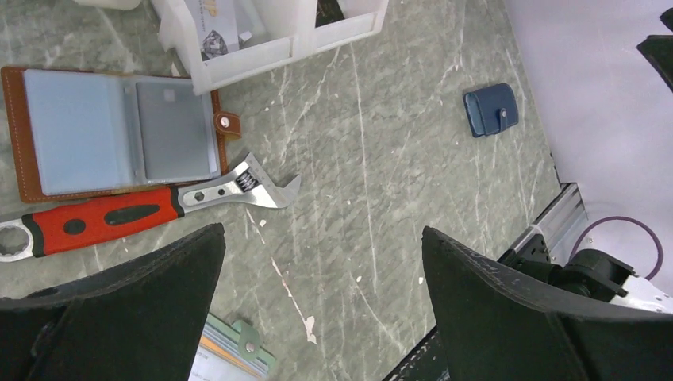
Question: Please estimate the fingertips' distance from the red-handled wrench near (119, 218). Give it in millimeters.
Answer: 216 mm

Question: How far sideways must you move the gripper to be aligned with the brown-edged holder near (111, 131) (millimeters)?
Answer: 183 mm left

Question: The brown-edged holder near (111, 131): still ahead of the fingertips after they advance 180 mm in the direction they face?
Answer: No

